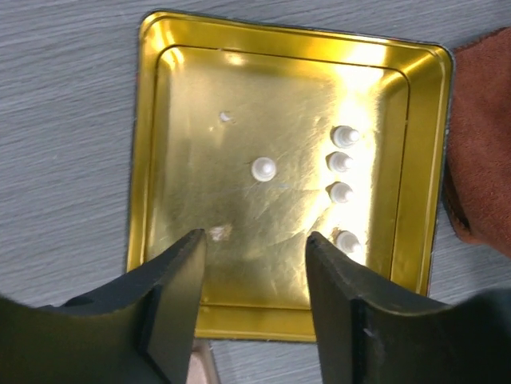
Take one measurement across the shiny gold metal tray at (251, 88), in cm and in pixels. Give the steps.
Actual span: about 16.9 cm
Edges: (264, 338), (298, 29)
Span in pixels = sqrt((298 - 264)^2 + (338 - 29)^2) = 311 px
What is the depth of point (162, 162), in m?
0.226
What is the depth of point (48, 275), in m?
0.228
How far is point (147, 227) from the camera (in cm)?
22.7
